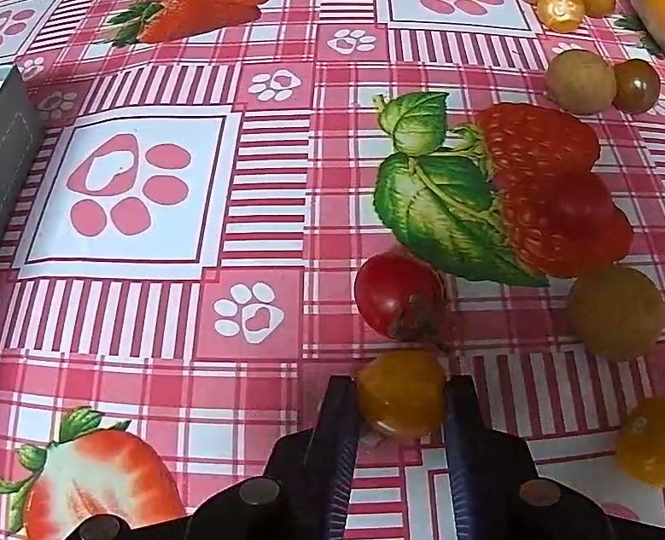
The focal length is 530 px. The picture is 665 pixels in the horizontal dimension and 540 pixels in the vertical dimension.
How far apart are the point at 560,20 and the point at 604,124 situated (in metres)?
0.060

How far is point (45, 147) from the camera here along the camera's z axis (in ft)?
0.598

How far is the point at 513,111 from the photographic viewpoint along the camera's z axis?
0.181 m

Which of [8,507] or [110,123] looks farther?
[110,123]

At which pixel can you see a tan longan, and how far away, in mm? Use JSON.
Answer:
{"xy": [615, 311], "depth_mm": 119}

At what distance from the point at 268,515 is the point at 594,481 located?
0.088 m

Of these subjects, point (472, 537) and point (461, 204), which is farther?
point (461, 204)

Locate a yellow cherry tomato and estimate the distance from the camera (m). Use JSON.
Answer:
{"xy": [400, 392], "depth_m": 0.111}

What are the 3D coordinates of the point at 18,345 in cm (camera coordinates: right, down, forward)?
(-9.6, 2.3, 13.9)

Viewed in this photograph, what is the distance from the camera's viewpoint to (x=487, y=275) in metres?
0.147

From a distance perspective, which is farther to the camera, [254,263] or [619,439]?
[254,263]

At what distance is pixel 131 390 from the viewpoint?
13.3 centimetres

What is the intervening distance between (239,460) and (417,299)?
0.059m

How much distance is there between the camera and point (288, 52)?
7.92 inches

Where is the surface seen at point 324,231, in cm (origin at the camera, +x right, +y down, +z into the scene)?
(-0.2, -1.1, 15.7)

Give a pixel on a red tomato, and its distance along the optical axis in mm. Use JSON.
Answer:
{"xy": [398, 293], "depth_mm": 125}

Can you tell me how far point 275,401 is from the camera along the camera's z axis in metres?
0.131

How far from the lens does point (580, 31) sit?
21.0 cm

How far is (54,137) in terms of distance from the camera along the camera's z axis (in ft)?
0.607

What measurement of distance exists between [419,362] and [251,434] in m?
0.047
